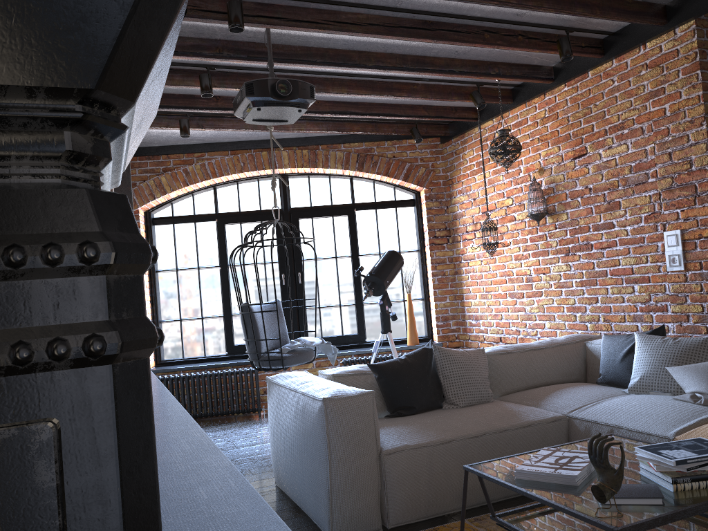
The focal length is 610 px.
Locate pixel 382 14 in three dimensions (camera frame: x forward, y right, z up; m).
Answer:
(3.61, 0.16, 1.50)

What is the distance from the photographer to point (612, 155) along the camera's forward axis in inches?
171

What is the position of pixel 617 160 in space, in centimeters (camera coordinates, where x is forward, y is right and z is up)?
(430, 185, 77)

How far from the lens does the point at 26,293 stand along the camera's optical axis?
212 millimetres

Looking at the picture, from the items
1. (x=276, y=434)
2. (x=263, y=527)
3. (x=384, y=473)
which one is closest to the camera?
(x=263, y=527)

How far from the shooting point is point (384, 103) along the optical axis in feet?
17.5

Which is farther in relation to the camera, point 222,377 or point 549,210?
point 222,377

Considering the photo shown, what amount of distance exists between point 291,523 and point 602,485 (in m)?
1.73

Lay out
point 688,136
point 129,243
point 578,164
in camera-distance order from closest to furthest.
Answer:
point 129,243
point 688,136
point 578,164

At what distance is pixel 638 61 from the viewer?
13.4 ft

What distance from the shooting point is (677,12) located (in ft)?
12.2

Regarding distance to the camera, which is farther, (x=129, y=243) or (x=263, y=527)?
(x=263, y=527)

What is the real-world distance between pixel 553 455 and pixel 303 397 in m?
1.24

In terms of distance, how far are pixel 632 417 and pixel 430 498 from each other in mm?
1065

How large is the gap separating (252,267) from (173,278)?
5.41m

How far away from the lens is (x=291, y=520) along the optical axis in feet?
10.1

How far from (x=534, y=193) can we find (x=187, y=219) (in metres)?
3.52

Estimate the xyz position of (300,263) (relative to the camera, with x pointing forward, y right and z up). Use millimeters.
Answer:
(6479, -566, 68)

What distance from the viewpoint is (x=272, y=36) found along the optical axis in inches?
149

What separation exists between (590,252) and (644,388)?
1431mm

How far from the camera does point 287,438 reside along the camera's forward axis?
316 cm

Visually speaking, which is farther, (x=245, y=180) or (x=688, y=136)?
(x=245, y=180)

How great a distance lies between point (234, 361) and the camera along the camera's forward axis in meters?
6.11
